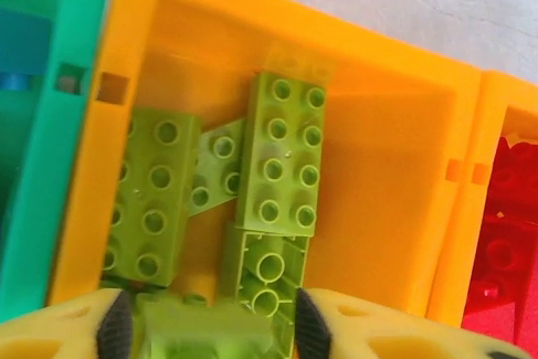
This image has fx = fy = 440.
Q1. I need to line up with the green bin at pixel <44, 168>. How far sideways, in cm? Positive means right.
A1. -3.8

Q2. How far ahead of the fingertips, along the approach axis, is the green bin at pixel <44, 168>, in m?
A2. 0.019

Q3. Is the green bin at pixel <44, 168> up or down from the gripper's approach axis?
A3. up

